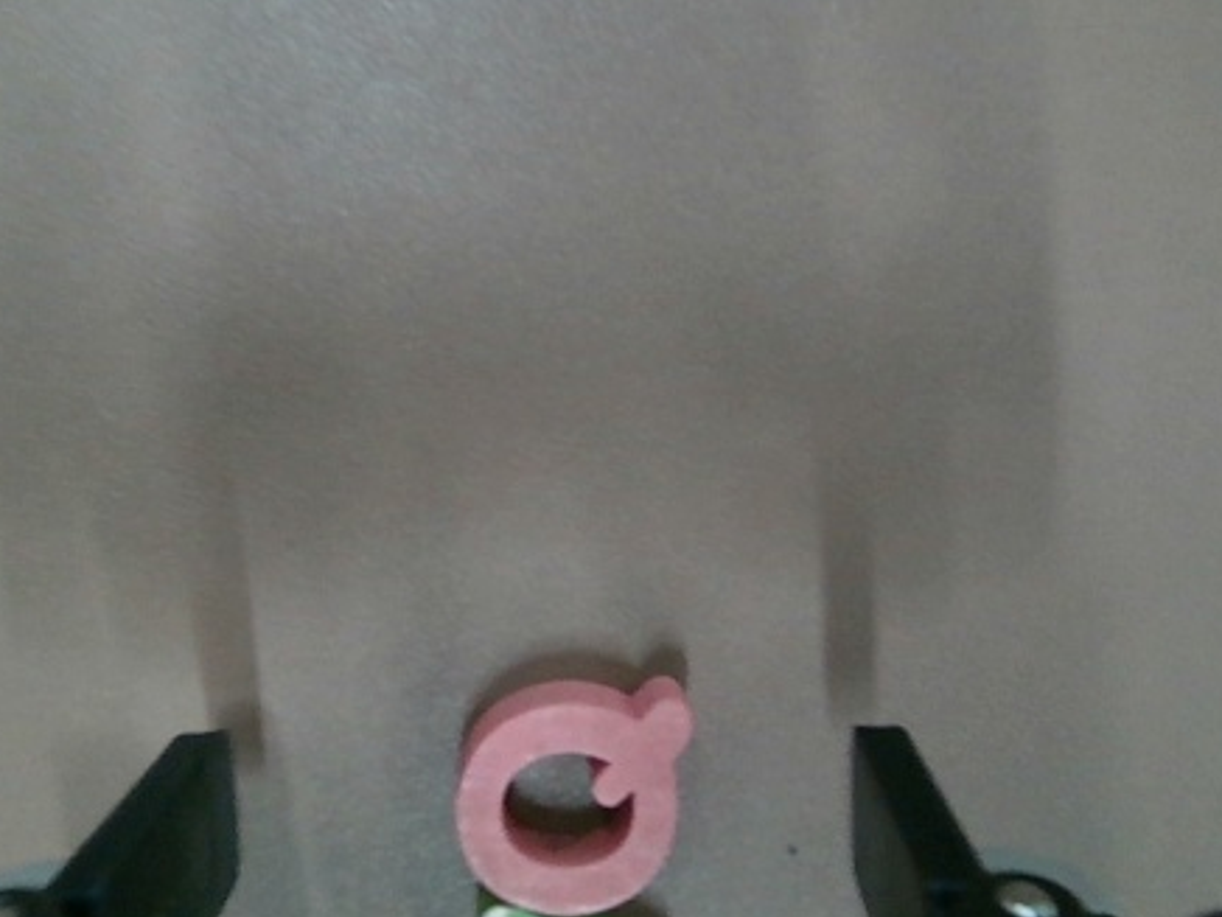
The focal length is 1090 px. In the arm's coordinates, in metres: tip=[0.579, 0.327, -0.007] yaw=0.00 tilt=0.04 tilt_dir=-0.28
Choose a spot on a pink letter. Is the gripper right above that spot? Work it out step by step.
Pink letter: at (567, 797)
Spot straight below the gripper: (543, 750)
Gap right in the picture ≈ 0.004 m
Gap up in the picture ≈ -0.006 m
Picture right, in the arm's axes = (cos(yaw), sin(yaw)) = (cos(0.00), sin(0.00)) = (1.000, 0.000)
Picture up, in the arm's axes = (-sin(yaw), cos(yaw)) = (0.000, 1.000)
Move = gap right × picture right + gap up × picture up = 0.004 × (1.000, 0.000) + (-0.006) × (0.000, 1.000) = (0.004, -0.006) m
Goal = tip + move = (0.579, 0.327) + (0.004, -0.006) = (0.583, 0.321) m
Length of the move = √(0.004² + (-0.006)²) = 0.007 m
Lined up (within 0.02 m)? 0.007 < 0.02, so yes
